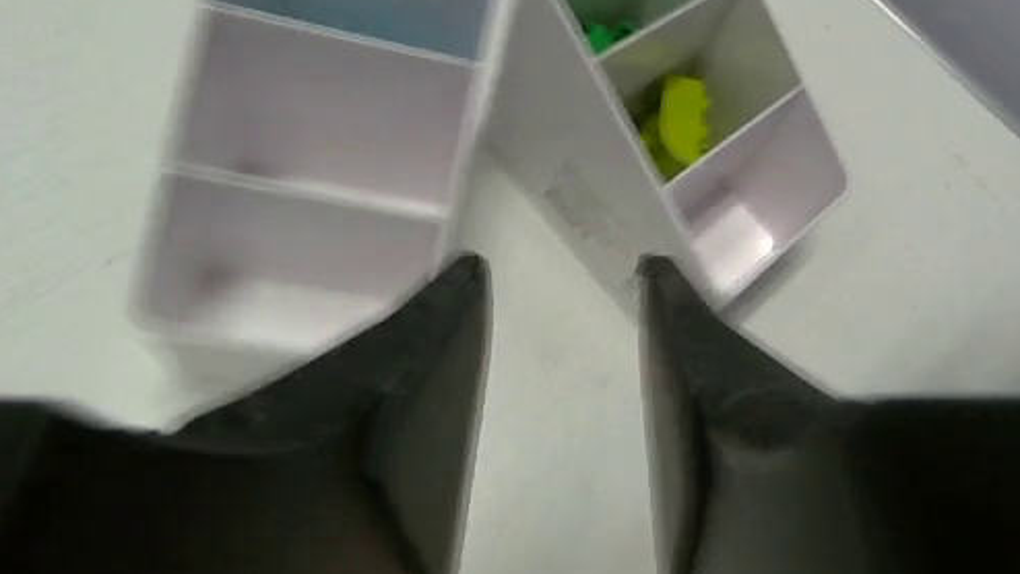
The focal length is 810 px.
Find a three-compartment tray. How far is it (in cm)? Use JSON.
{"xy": [314, 174], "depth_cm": 35.9}
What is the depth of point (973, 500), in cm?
3.1
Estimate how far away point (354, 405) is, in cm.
7.9
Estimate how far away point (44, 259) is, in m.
0.322
